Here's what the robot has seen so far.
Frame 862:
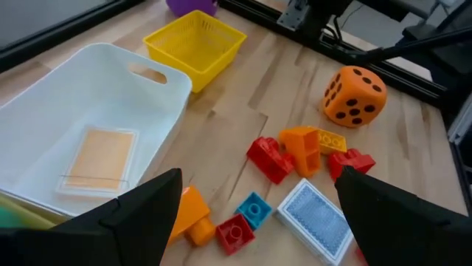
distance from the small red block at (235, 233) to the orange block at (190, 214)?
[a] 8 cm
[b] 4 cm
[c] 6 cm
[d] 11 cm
c
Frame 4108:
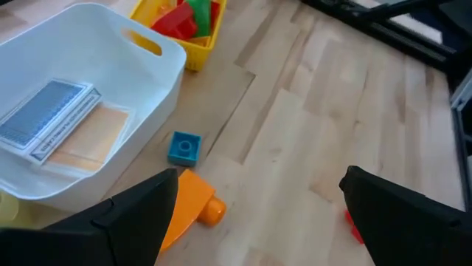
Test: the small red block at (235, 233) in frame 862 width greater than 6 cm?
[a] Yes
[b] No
b
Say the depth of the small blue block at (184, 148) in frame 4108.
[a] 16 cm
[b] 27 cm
b
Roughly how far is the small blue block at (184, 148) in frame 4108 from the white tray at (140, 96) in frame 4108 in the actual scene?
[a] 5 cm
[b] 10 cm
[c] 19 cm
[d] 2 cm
b
